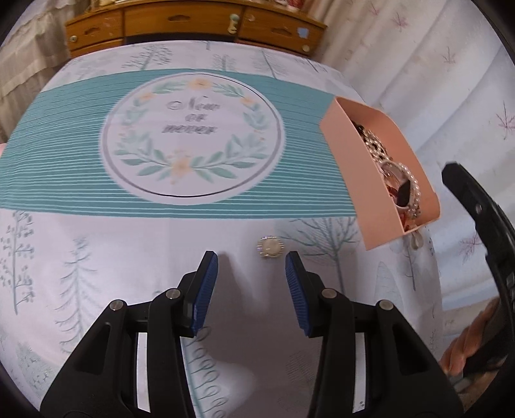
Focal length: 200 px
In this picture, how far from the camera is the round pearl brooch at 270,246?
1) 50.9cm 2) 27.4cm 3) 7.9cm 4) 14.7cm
4
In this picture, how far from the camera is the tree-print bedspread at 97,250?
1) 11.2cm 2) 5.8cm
1
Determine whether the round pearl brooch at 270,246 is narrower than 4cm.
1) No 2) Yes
2
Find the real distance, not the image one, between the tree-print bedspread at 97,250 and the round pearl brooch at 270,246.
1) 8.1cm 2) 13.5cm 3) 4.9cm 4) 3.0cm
2
